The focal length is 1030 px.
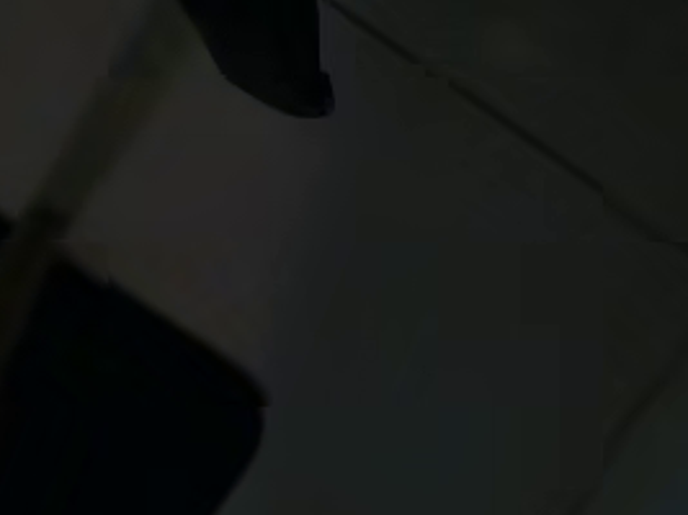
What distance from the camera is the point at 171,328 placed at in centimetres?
67.9

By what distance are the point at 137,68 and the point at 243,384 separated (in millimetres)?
214

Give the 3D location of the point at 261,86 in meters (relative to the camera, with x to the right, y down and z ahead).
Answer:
(-0.008, -0.016, 0.097)

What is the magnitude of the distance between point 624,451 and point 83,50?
1.441 feet

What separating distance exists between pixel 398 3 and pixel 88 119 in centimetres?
20.9

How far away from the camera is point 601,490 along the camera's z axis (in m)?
0.687

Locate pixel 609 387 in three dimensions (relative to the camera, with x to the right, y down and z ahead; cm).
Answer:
(17.7, 8.6, 67.7)

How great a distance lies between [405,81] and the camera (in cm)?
65.4

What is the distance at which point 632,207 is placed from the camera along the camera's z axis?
26.00 inches

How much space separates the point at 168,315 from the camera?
0.678 m

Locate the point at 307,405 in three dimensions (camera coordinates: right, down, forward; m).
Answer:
(-0.023, 0.096, 0.685)

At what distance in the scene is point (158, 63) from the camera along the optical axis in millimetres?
658

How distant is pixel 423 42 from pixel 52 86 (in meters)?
0.236

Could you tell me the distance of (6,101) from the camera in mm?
665

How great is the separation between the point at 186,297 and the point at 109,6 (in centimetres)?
19.0

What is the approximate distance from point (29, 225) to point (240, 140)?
138mm

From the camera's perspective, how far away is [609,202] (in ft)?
2.168

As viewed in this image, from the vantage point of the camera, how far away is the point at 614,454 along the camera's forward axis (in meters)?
0.683
